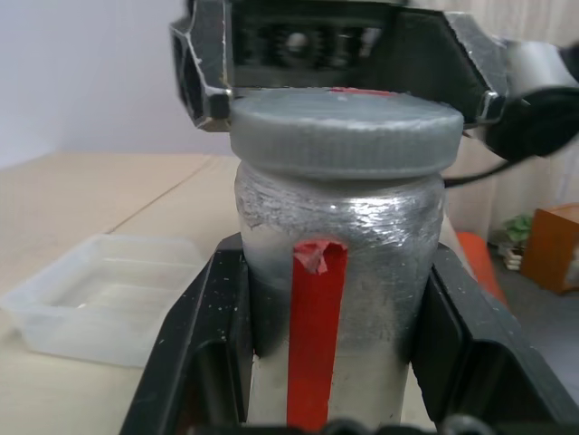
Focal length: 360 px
- Which is farther from the spot the photo was taken from, the jar near [336, 273] or the box near [109, 294]?
= box
- Say which is nearer to the lens: pixel [195, 179] or pixel [354, 278].
= pixel [354, 278]
- Judging by depth only, is pixel [369, 72] nearer to the viewer than pixel [341, 265]? (yes/no)
= no
- closer one? pixel [465, 387] / pixel [194, 181]
= pixel [465, 387]
- Find the distance between pixel [81, 249] and the camera. Use centimetres. Leave out the unit.
= 29.8
- Calculate the distance from the box near [109, 294] to the jar near [336, 273]. Use centimetres. Leave out the unit.
= 26.9
- Find the distance between pixel [465, 387] and pixel [194, 181]. Use centimetres. Leave out the unit.
= 52.0
